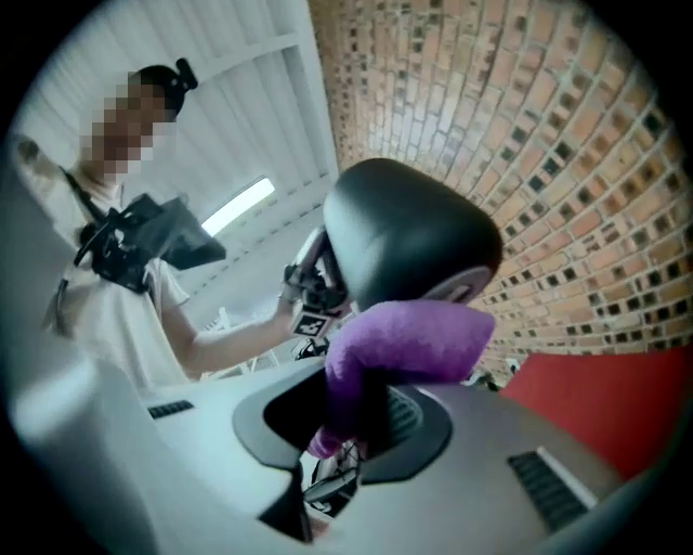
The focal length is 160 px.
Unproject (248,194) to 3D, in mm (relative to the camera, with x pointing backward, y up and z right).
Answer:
(-1183, 678, -819)

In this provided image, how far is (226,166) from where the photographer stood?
3.876 feet

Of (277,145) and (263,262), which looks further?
(263,262)

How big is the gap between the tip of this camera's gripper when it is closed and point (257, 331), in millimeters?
230

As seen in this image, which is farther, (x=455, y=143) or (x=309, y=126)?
(x=309, y=126)

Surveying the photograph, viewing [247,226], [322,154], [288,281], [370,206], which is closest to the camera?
[370,206]

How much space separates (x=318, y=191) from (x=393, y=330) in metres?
2.309

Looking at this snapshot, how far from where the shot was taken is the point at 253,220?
75.18 inches

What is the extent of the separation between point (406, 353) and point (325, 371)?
0.158 ft

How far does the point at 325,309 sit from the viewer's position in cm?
25.3

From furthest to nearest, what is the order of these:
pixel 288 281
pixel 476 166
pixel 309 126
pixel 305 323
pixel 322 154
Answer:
pixel 322 154, pixel 309 126, pixel 476 166, pixel 288 281, pixel 305 323

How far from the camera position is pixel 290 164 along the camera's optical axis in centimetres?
159.5

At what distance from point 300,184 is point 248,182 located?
2.191ft

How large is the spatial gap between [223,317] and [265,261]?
1.093m

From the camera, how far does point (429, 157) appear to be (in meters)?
0.583

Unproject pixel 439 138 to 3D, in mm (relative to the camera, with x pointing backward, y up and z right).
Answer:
(-477, 538, 371)

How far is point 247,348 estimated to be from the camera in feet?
0.879

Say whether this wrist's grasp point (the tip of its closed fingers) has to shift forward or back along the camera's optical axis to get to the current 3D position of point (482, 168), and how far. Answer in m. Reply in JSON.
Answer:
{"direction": "forward", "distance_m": 0.304}

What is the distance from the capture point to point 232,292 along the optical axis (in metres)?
2.230

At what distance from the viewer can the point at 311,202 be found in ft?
7.371

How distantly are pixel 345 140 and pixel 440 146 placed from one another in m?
0.816

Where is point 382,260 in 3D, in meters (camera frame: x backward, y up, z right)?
(-0.089, 0.008, 0.021)

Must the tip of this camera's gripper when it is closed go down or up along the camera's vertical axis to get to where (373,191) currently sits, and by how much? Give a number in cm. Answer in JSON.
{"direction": "up", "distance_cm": 11.5}

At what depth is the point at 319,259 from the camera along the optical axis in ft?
0.894

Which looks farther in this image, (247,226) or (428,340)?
(247,226)

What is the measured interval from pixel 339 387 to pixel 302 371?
2.2 cm

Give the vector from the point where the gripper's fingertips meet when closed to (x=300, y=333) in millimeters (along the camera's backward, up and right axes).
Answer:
(-146, -43, -66)
